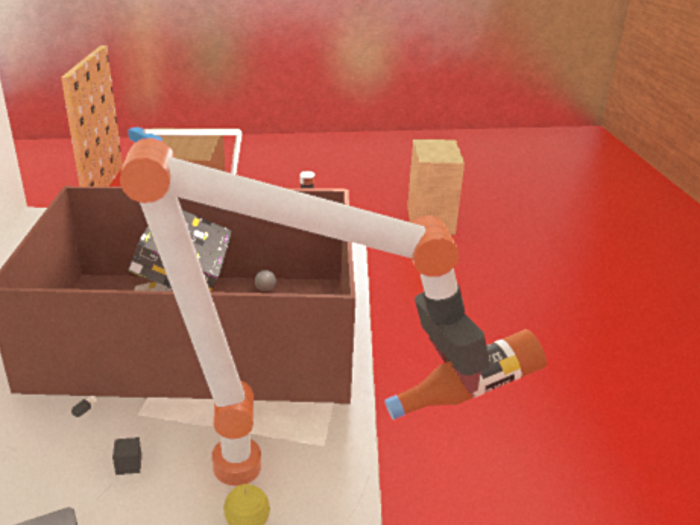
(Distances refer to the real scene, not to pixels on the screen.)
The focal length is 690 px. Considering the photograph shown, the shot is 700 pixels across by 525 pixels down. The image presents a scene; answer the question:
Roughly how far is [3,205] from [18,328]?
0.699m

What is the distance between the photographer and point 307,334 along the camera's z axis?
1.129 m

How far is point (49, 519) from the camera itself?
95.2 cm

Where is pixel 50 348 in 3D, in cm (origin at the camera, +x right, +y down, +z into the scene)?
(-50.6, 14.6, 112.9)

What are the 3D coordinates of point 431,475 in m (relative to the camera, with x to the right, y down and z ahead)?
(0.245, 0.656, 2.202)

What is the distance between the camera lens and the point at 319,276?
5.038ft

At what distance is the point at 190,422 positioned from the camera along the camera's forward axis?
3.755 ft

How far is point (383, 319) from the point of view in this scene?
2895 millimetres

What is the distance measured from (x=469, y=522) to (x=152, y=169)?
5.409ft

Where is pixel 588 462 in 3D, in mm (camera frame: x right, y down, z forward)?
(736, 624, 2294)

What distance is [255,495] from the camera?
0.957 metres

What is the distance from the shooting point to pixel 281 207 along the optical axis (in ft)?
2.726

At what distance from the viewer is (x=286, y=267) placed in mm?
1521

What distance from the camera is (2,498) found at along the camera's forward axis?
99.0cm

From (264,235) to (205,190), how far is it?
67.6cm
